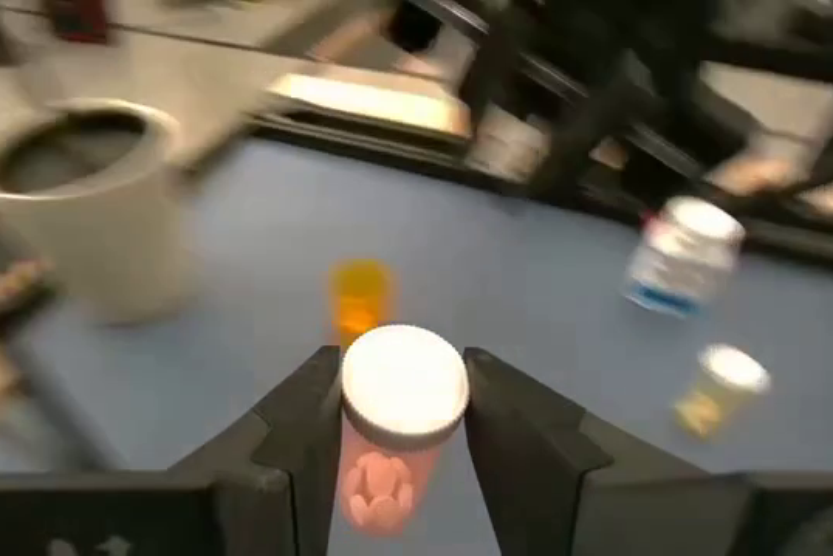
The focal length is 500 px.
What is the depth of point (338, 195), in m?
0.540
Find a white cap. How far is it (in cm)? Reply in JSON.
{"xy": [406, 386], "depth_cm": 9.7}
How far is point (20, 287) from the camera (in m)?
0.425
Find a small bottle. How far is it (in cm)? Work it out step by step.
Location: (682, 267)
Opposite edges: (663, 312), (707, 203)
Size in the image = sqrt((707 - 663)^2 + (312 - 203)^2) = 118 px
Actual size ≈ 9.0 cm
Depth = focal length * actual size / size in the image = 500 * 9.0 / 118 = 38.1 cm
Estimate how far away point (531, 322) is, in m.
0.405
